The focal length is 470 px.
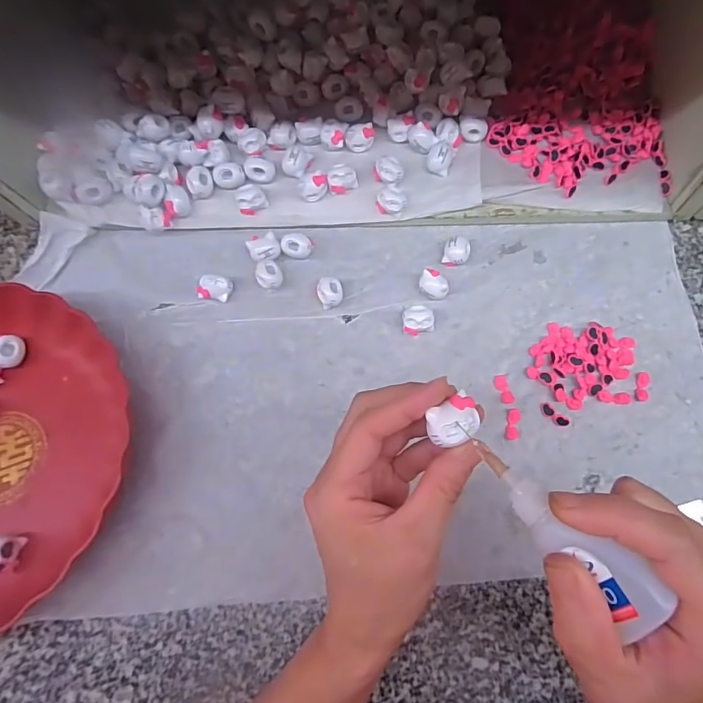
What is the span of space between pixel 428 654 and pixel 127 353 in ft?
1.069

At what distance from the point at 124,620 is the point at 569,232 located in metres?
0.462

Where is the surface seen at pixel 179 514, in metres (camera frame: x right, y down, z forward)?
(-0.123, 0.120, 0.370)

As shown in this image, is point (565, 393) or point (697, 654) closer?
point (697, 654)

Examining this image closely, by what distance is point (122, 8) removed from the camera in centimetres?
49.7

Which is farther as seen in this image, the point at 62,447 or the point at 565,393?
the point at 62,447

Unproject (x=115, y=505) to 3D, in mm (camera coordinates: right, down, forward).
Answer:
(-168, 112, 372)

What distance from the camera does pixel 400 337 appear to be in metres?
0.387

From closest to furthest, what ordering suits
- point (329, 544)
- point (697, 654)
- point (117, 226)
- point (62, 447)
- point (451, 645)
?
point (697, 654), point (329, 544), point (451, 645), point (62, 447), point (117, 226)

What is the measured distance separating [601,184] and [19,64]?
0.483 meters

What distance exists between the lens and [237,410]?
38.9 centimetres

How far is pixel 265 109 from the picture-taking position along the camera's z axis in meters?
0.429

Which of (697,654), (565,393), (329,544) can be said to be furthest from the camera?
(565,393)

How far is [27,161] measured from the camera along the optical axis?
42.7 centimetres

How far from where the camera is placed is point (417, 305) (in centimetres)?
38.9

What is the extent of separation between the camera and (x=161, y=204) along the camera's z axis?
41.6cm

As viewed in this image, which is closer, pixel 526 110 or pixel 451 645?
pixel 451 645

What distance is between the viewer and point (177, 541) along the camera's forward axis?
1.198 feet

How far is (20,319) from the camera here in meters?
0.413

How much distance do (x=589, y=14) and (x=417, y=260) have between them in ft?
0.964

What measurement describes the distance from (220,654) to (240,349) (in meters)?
0.218

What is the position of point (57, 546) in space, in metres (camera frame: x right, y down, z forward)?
(-0.211, 0.143, 0.380)

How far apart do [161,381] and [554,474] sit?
319mm
